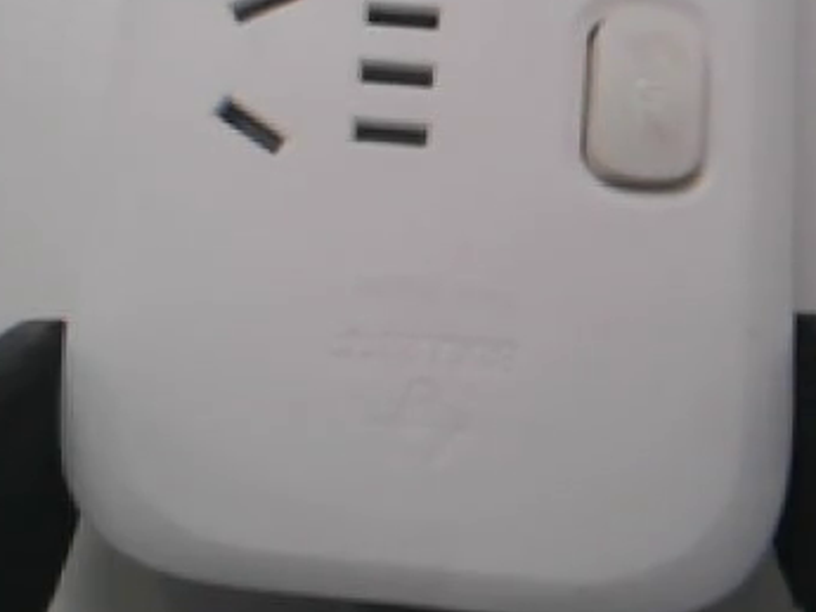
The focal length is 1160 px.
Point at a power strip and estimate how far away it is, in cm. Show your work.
Location: (434, 320)
Edges: (109, 118), (788, 123)
Span in the image = √((788 − 109)² + (123 − 118)²) = 679 px
Physical span ≈ 6.9 cm
Depth = focal length × physical span / span in the image = 1160 × 6.9 / 679 = 11.8 cm
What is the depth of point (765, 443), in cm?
10.8
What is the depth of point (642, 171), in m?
0.114
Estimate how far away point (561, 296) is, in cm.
11.0
